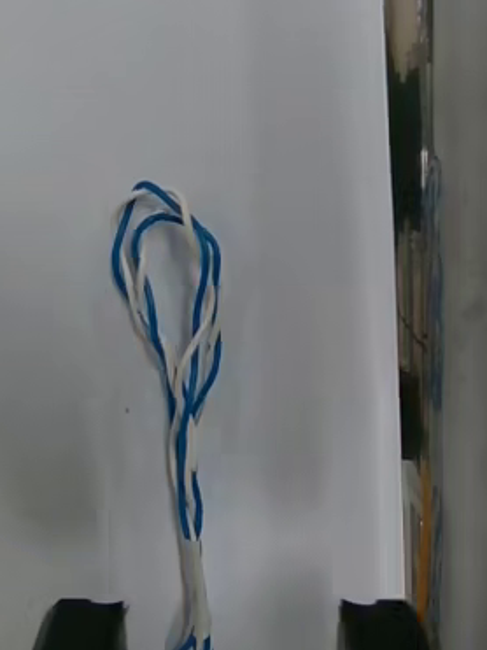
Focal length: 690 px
1. For this image, determine the depth of point (107, 291). Tell me briefly.
11.2 centimetres or so.
2. I'd like to know the distance between point (107, 291) and point (233, 631). Tell me briefly.
Best guess: 6.8 centimetres.
3. Checking: how far is point (93, 41) from my camera right now? Tell me briefly.
Somewhere near 10.2 centimetres.
